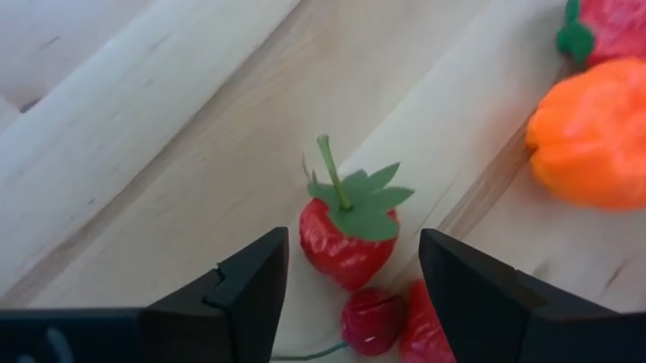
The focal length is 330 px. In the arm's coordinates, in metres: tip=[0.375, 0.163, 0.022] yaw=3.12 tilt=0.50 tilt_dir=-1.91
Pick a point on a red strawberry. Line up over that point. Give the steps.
Red strawberry: pixel (347, 240)
Spot straight below the gripper: (355, 241)
Offset right in the image ≈ -0.005 m
Offset up in the image ≈ 0.000 m
Image right, in the arm's axes = (cos(yaw), sin(yaw)) = (cos(3.12), sin(3.12)) = (-1.000, 0.022)
Image up, in the arm's axes = (-sin(yaw), cos(yaw)) = (-0.022, -1.000)
Move = offset right × image right + offset up × image up = -0.005 × (-1.000, 0.022) + 0.000 × (-0.022, -1.000) = (0.005, 0.000) m
New position = tip + move = (0.375, 0.163) + (0.005, 0.000) = (0.380, 0.163) m
Distance to move = √(0.005² + 0.000²) = 0.005 m
Lined up already (within 0.02 m)? 0.005 < 0.02, so yes
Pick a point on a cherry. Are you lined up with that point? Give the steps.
Cherry: pixel (368, 322)
Spot straight below the gripper: (355, 241)
Offset right in the image ≈ 0.004 m
Offset up in the image ≈ -0.026 m
Image right, in the arm's axes = (cos(yaw), sin(yaw)) = (cos(3.12), sin(3.12)) = (-1.000, 0.022)
Image up, in the arm's axes = (-sin(yaw), cos(yaw)) = (-0.022, -1.000)
Move = offset right × image right + offset up × image up = 0.004 × (-1.000, 0.022) + (-0.026) × (-0.022, -1.000) = (-0.003, 0.026) m
New position = tip + move = (0.375, 0.163) + (-0.003, 0.026) = (0.372, 0.189) m
Distance to move = √((-0.003)² + 0.026²) = 0.026 m
Lined up (within 0.02 m)? 0.026 ≥ 0.02, so no
